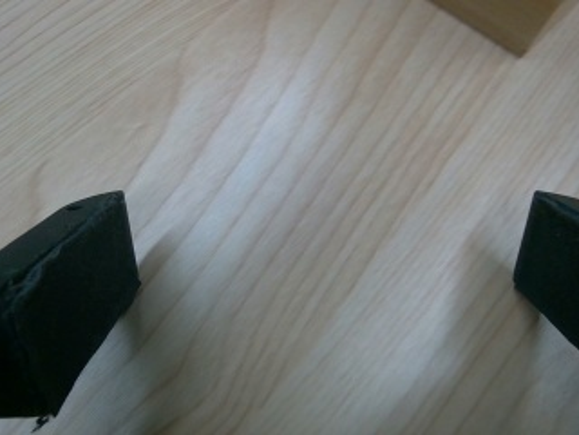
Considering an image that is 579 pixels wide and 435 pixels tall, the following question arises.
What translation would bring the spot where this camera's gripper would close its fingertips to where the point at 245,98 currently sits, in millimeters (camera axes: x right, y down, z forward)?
(-25, -37, 4)

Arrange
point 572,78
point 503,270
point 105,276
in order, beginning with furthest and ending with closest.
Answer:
point 572,78, point 503,270, point 105,276

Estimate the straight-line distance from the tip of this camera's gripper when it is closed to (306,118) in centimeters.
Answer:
3.1

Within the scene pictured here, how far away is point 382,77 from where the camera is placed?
4.65 inches

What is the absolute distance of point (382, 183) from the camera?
10.5 centimetres

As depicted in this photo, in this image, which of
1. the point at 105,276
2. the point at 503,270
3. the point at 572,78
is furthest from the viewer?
the point at 572,78

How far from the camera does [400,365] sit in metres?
0.087

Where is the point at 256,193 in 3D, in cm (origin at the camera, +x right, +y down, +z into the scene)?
(-0.9, -0.6, 10.4)

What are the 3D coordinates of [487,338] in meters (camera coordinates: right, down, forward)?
(0.046, 0.028, 0.089)

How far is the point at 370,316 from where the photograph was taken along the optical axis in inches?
3.60

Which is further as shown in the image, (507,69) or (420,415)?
(507,69)

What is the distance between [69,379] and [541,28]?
152mm

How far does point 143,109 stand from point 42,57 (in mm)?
40

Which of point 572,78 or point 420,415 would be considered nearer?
point 420,415

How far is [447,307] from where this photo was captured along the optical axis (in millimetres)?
92

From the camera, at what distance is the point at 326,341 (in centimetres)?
9.0

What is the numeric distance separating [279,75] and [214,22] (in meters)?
0.031

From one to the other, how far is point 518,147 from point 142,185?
10.4 cm

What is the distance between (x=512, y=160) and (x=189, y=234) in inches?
3.53

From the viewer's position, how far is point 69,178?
106mm

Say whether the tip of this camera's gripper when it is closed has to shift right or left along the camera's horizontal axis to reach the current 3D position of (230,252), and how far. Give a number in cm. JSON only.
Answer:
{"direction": "left", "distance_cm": 2.7}

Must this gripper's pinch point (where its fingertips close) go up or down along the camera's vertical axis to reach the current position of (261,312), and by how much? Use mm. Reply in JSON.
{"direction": "down", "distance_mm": 20}

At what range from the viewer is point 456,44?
0.403ft

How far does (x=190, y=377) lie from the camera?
8.7 centimetres

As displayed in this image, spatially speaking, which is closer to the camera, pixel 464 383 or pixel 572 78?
pixel 464 383

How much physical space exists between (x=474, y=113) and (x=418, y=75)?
0.80 inches

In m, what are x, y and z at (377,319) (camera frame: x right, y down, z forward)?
(0.020, 0.024, 0.091)
